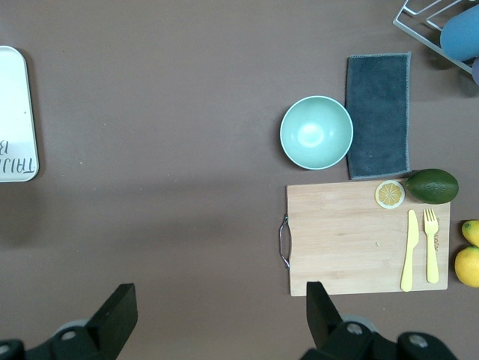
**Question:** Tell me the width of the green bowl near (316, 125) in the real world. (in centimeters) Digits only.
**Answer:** 13.2

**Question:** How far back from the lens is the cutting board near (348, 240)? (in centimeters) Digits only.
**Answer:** 58.9

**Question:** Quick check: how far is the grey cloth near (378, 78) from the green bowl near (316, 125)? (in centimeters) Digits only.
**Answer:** 14.9

